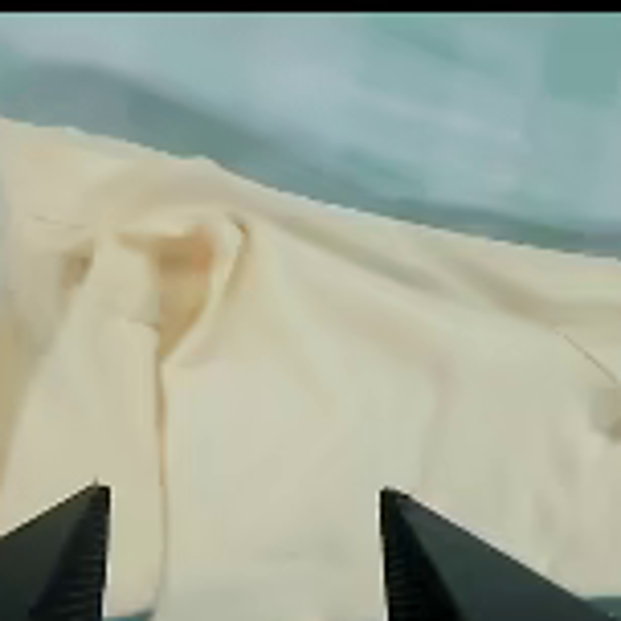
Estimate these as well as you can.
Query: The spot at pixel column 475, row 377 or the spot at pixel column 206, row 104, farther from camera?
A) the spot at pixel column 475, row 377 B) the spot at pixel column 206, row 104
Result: A
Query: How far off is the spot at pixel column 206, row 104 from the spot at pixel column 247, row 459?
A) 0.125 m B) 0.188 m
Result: A
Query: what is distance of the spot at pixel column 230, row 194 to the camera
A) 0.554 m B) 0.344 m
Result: B
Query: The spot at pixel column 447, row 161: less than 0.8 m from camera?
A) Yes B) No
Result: A
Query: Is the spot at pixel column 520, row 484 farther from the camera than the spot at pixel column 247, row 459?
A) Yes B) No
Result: A
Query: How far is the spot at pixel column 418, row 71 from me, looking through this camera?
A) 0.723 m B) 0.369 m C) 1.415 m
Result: B
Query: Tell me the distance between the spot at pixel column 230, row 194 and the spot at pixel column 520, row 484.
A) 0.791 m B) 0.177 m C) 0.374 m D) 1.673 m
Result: B
